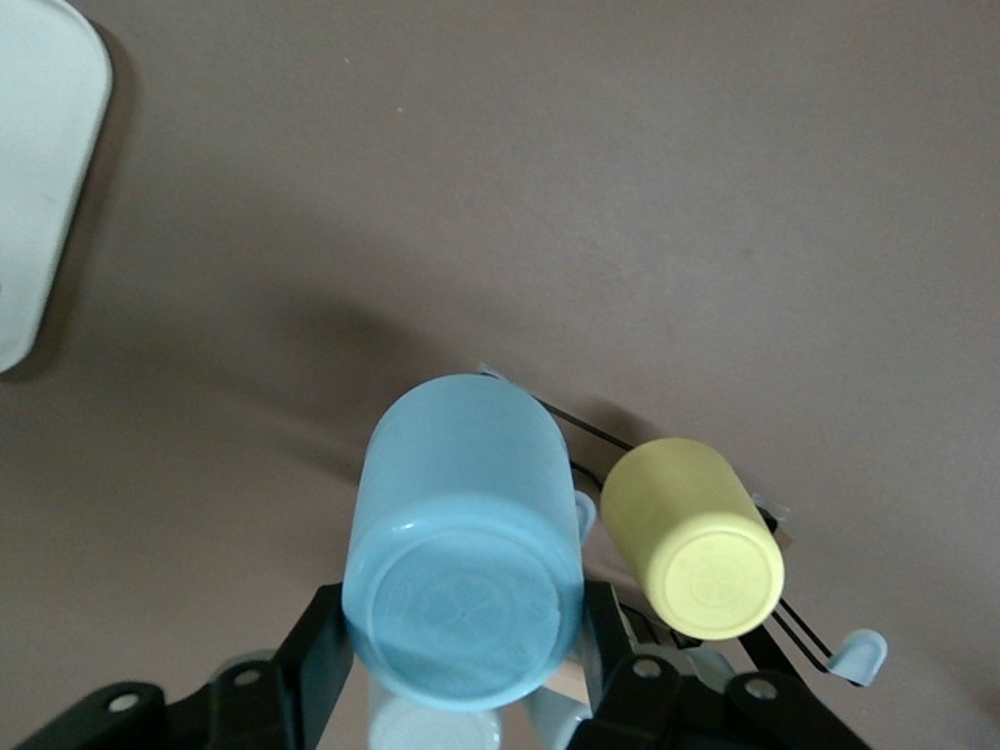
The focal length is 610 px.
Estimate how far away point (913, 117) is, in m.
0.362
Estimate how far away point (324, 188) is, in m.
0.354
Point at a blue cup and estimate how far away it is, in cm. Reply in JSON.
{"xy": [461, 547], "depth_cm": 13.4}
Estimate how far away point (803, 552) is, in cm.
42.8
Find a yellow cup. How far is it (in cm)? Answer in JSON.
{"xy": [696, 538], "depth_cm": 25.7}
